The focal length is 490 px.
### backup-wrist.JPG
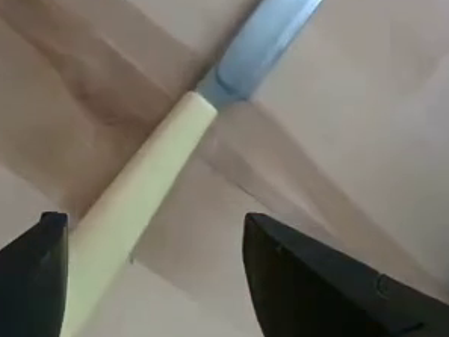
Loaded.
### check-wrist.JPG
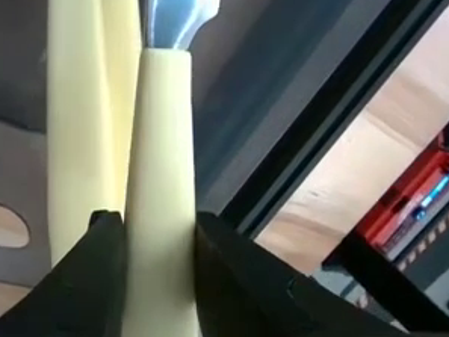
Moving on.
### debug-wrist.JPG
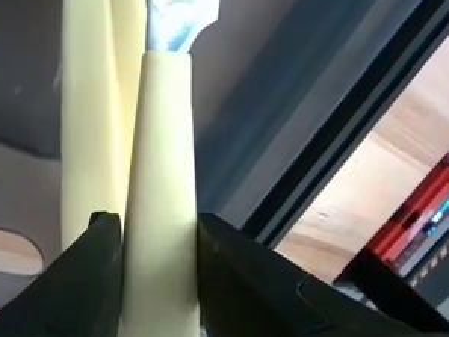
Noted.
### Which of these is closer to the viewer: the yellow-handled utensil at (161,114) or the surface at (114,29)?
the yellow-handled utensil at (161,114)

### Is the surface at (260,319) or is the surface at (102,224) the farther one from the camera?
the surface at (102,224)

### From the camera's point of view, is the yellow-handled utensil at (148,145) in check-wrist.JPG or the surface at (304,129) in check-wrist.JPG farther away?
the surface at (304,129) in check-wrist.JPG

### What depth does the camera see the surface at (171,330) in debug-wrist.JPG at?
9.7cm

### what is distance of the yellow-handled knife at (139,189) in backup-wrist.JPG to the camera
13.9cm

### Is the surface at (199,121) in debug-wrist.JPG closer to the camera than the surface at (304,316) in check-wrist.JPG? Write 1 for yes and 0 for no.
0

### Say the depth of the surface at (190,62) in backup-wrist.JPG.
14.5cm

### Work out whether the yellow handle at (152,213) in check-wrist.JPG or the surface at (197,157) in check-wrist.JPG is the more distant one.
the surface at (197,157) in check-wrist.JPG

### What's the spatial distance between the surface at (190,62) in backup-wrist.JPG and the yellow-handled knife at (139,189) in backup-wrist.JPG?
4.0cm

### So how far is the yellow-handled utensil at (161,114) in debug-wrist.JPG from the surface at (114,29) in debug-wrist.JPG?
4.6cm

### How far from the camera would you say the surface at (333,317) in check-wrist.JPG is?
6.9cm

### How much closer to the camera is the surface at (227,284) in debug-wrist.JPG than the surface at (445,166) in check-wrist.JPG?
128.5cm

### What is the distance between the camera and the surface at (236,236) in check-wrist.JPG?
9.8cm

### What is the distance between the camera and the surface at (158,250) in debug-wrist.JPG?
9.7cm

